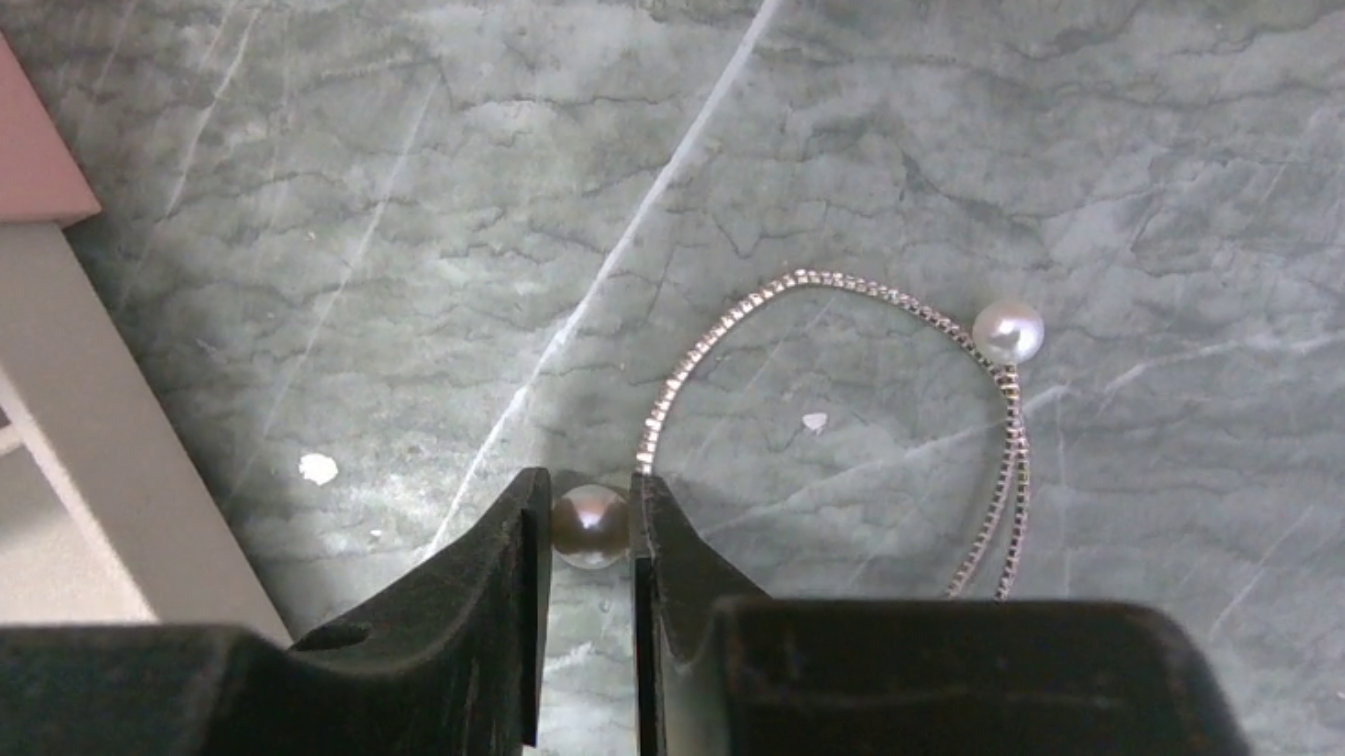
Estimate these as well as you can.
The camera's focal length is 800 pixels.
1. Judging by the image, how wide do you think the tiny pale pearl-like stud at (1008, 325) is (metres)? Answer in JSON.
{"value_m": 0.012}
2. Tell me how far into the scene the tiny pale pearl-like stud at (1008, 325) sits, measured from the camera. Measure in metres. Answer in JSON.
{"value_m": 0.143}
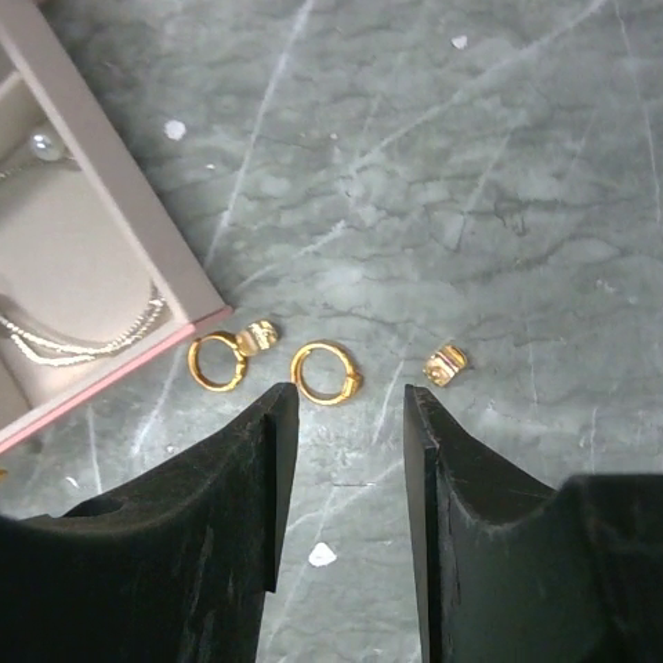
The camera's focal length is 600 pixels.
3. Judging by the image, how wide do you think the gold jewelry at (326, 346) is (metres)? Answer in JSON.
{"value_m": 0.024}
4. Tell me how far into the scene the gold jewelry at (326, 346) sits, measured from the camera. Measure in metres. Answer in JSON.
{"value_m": 0.203}
